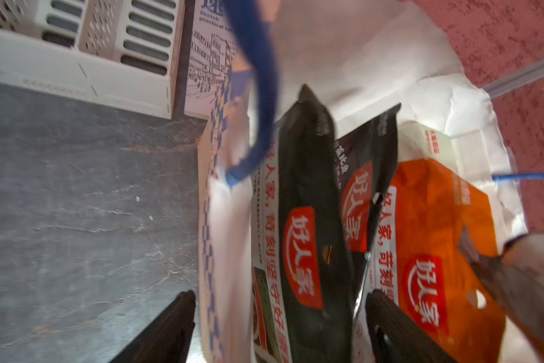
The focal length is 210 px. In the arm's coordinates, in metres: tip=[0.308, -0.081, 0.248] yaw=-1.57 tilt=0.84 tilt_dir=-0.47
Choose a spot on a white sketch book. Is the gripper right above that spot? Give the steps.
White sketch book: at (214, 46)
Where the gripper would land: (209, 261)
Offset right in the picture ≈ -0.019 m, ignoring height (the point only appears right of the landing spot because of the viewpoint)
Offset up in the picture ≈ 0.326 m
Picture right, in the arm's axes = (cos(yaw), sin(yaw)) = (cos(-1.57), sin(-1.57)) = (0.001, -1.000)
Picture up, in the arm's axes = (-sin(yaw), cos(yaw)) = (1.000, 0.001)
Move = offset right × picture right + offset up × picture up = -0.019 × (0.001, -1.000) + 0.326 × (1.000, 0.001) = (0.326, 0.019) m
Target = tip + move = (0.308, -0.081) + (0.326, 0.019) = (0.634, -0.062) m
Length of the move = √(0.326² + 0.019²) = 0.327 m
Lined up (within 0.02 m)? 0.327 ≥ 0.02, so no
